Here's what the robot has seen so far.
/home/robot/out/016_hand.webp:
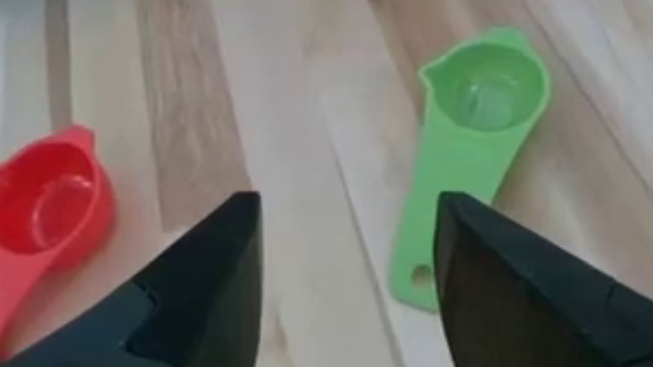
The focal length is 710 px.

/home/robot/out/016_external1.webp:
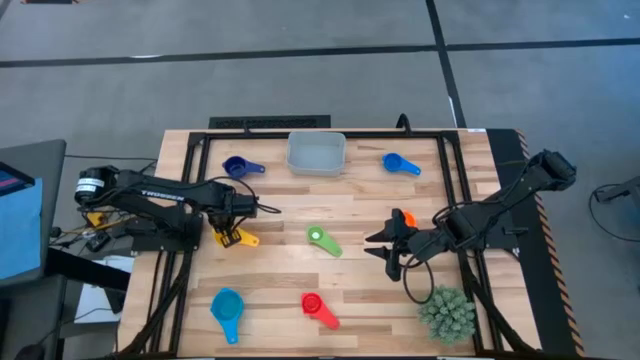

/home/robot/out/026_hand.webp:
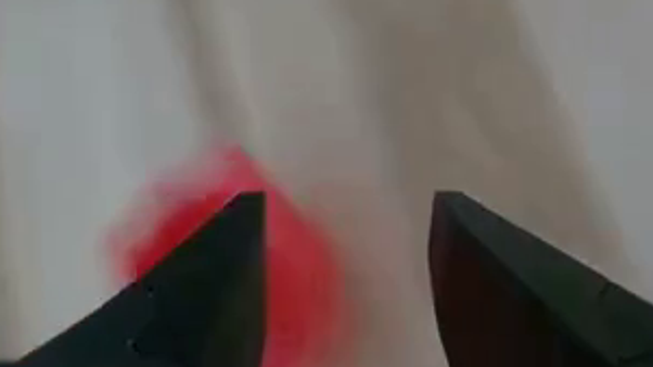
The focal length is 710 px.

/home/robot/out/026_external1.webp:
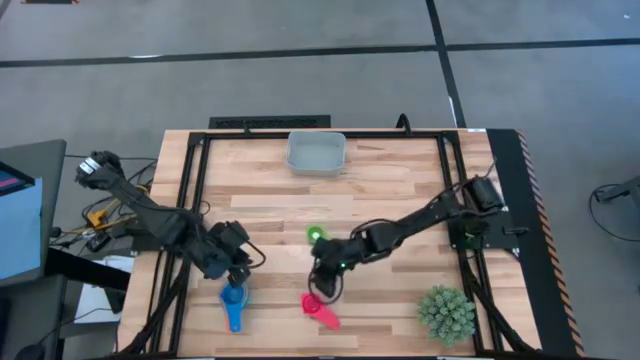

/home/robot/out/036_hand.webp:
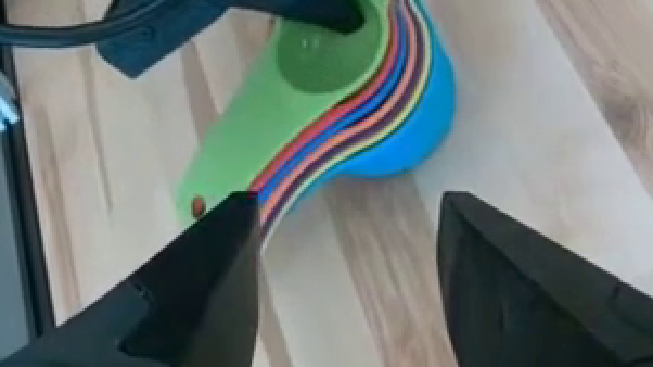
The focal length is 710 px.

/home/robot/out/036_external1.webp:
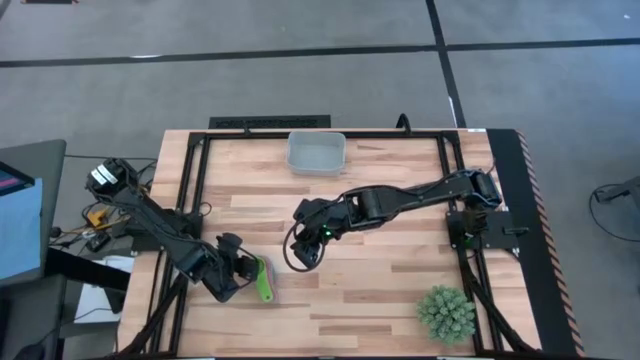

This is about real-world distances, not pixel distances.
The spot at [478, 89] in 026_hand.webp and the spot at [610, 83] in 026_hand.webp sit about 3.2 cm from each other.
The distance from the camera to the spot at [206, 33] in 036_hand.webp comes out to 40.8 cm.
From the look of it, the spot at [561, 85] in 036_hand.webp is 31.7 cm from the camera.
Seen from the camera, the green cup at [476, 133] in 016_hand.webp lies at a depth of 30.7 cm.
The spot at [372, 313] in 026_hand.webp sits 19.1 cm from the camera.
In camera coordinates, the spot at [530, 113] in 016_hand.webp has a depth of 31.2 cm.
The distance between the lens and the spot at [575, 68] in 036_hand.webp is 31.6 cm.
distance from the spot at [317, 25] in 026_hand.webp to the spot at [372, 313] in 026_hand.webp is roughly 8.4 cm
